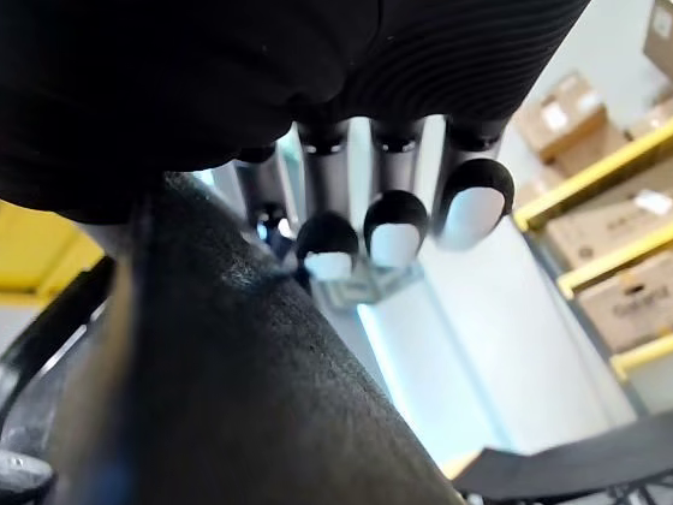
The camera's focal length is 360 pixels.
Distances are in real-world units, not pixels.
Straight-line distance, the point at 374,243 to the point at 319,257: 1.9 cm.
From the viewpoint of this photo, the point at 237,152 is 8.0 cm away.
From the viewpoint of this photo, the point at 203,238 is 7.8 cm away.
Of the point at 374,243 and the point at 532,9, the one in front from the camera's view is the point at 532,9.
Along the camera's viewing axis, the point at 233,301 is 7.3 cm out.
In camera coordinates, the point at 359,425 has a depth of 6.5 cm.
Relative to the camera, the point at 319,257 sits at a depth of 11.6 cm.
